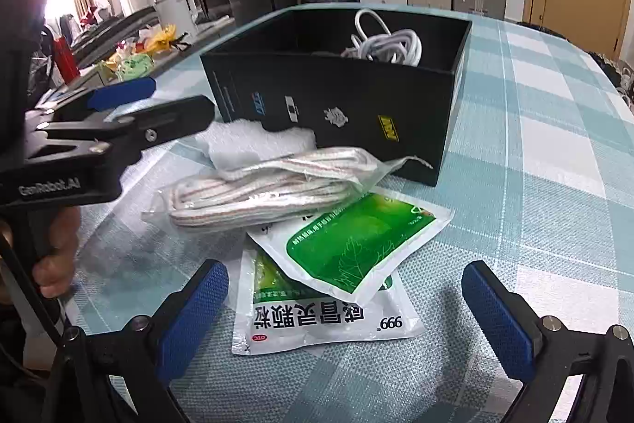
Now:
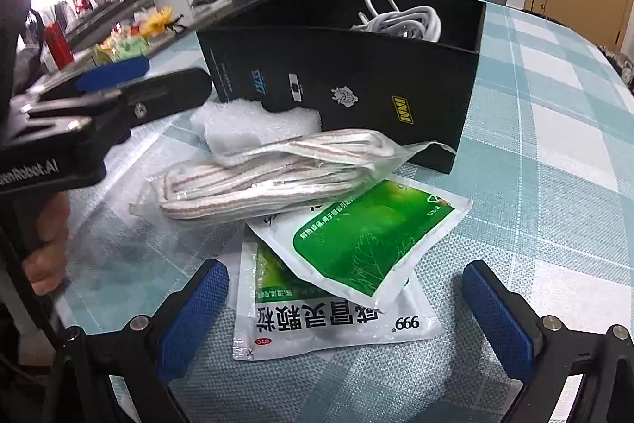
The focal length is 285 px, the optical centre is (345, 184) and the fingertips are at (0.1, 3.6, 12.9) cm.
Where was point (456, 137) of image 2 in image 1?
[439, 152]
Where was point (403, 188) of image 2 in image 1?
[389, 200]
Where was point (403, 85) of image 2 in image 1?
[388, 105]
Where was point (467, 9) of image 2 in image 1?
[451, 29]
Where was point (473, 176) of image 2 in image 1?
[458, 187]
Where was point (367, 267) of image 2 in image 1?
[351, 269]
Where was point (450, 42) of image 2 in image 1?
[430, 65]
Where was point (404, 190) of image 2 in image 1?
[390, 202]
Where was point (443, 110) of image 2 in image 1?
[424, 128]
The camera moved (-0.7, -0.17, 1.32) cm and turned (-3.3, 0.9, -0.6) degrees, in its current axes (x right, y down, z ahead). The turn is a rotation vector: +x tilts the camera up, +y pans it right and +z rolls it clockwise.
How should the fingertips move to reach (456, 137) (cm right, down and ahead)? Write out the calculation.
Same point in image 1: (439, 152)
Lens distortion: too large to triangulate
Depth ≈ 13.2 cm
Right of the camera ≈ 5.5 cm
Down from the camera ≈ -2.3 cm
Offset = (right, down, depth) - fingertips = (5.5, -2.3, 13.2) - (0.1, 3.6, 12.9) = (5.4, -5.9, 0.3) cm
Would closing now pinch that exact spot? no
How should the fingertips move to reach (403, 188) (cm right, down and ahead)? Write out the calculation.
Same point in image 1: (389, 200)
Lens distortion: small
With the camera's turn undone = (389, 200) rotated by (3.3, -0.9, 0.6) degrees = (384, 184)
Disparity in x = 384 - 403 = -19 px
Pixels from centre = 384 - 345 = 39 px
Depth = (focal length * move right - pixels from centre * move ahead) / disparity = (285 * (-0.7) - 39 * 1.32) / (-19) = (-199.5 - 51.48) / (-19) = -250.98 / (-19) = 13.2 cm
Right of the camera = (x - centre x) * depth / focal length = (403 - 345) * 13.2 / 285 = 2.7 cm
Down from the camera = (y - centre y) * depth / focal length = (188 - 184) * 13.2 / 285 = 0.2 cm
Offset = (right, down, depth) - fingertips = (2.7, 0.2, 13.2) - (0.1, 3.6, 12.9) = (2.6, -3.4, 0.3) cm
Would closing now pinch that exact spot? no
